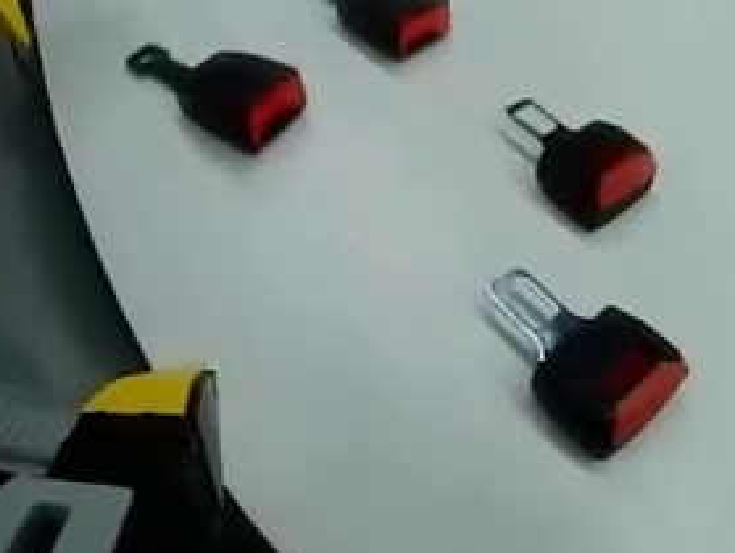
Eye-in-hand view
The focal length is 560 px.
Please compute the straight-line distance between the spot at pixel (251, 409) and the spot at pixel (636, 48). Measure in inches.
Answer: About 14.4 inches
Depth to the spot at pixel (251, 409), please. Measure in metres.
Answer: About 0.235 metres
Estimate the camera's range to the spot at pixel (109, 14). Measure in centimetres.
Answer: About 43.5 centimetres
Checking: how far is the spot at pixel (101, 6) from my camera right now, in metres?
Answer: About 0.448 metres
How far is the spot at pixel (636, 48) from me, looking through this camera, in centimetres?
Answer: About 36.5 centimetres
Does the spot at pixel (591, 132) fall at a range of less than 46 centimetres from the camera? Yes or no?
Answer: Yes
